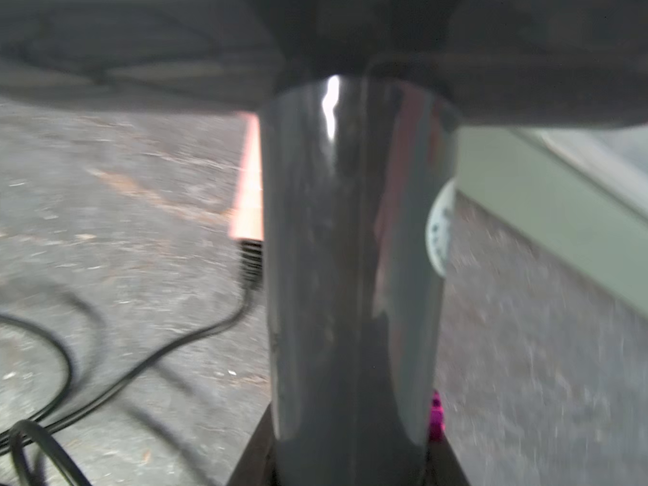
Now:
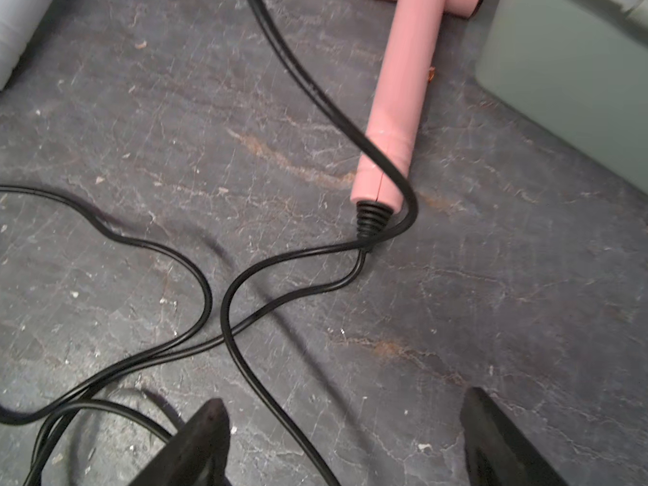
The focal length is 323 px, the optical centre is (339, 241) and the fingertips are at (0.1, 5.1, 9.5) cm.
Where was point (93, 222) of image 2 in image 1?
out of view
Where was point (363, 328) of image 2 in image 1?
[254, 366]
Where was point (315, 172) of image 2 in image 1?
[195, 210]
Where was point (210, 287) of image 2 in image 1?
[72, 350]
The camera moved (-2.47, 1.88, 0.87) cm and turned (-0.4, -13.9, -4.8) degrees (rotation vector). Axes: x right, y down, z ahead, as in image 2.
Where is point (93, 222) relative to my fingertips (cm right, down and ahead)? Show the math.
In image 1: out of view, so can't triangulate
Depth by eye ≈ 21.2 cm
Right of the camera ≈ -16.2 cm
Down from the camera ≈ -1.1 cm
From the fingertips = (right, down, depth) - fingertips = (-16.2, -1.1, 21.2) - (0.1, 5.1, 9.5) = (-16.3, -6.2, 11.7) cm
Between the fingers? no
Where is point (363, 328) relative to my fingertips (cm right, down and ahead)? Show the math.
In image 1: (254, 366)
Lens distortion: small
Without the rotation = (254, 366) rotated by (0.4, 13.9, 4.8) degrees = (325, 355)
Disparity in x = 325 - 363 = -38 px
Pixels from centre = 325 - 339 = -14 px
Depth = (focal length · move right - pixels from centre · move ahead) / disparity = (323 · (-2.47) - (-14) · 0.87) / (-38) = (-797.81 - (-12.18)) / (-38) = -785.63 / (-38) = 20.7 cm
Right of the camera ≈ 1.5 cm
Down from the camera ≈ 5.3 cm
From the fingertips = (right, down, depth) - fingertips = (1.5, 5.3, 20.7) - (0.1, 5.1, 9.5) = (1.4, 0.2, 11.2) cm
Between the fingers? no
